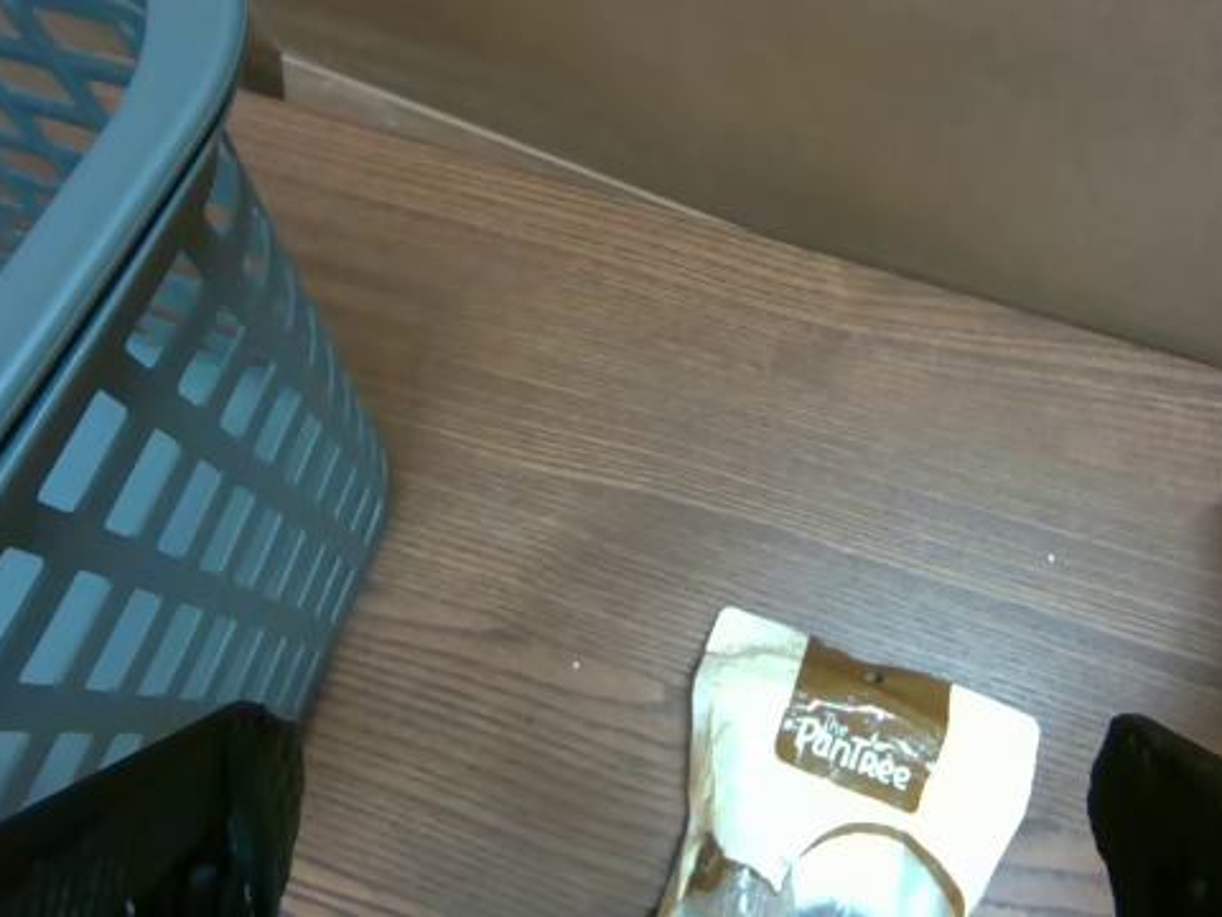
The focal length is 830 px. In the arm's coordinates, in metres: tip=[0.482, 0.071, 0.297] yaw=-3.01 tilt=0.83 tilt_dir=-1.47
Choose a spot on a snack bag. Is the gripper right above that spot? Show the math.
Snack bag: pixel (864, 765)
Where the gripper would land: (661, 779)
Offset right in the picture ≈ 0.087 m
Offset up in the picture ≈ 0.006 m
Picture right, in the arm's axes = (cos(yaw), sin(yaw)) = (cos(-3.01), sin(-3.01)) = (-0.991, -0.131)
Picture up, in the arm's axes = (-sin(yaw), cos(yaw)) = (0.131, -0.991)
Move = offset right * picture right + offset up * picture up = 0.087 * (-0.991, -0.131) + 0.006 * (0.131, -0.991) = (-0.085, -0.017) m
Goal = tip + move = (0.482, 0.071) + (-0.085, -0.017) = (0.397, 0.054) m
Length of the move = sqrt((-0.085)^2 + (-0.017)^2) = 0.087 m
Lined up (within 0.02 m)? 0.087 >= 0.02, so no
